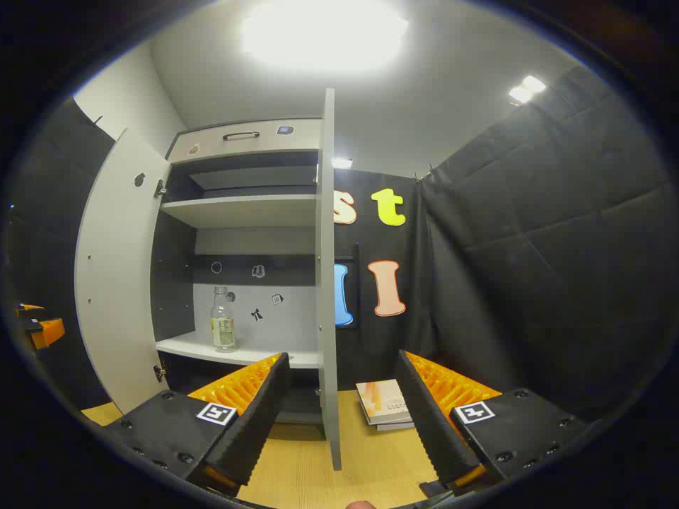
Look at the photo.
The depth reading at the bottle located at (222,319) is 0.518 m.
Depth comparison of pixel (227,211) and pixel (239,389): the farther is pixel (227,211).
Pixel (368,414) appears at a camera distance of 0.540 m.
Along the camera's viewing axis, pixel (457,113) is 1.469 m out.
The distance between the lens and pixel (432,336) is 1.091 m.
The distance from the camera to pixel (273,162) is 0.655 m.
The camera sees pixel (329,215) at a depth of 0.323 m.
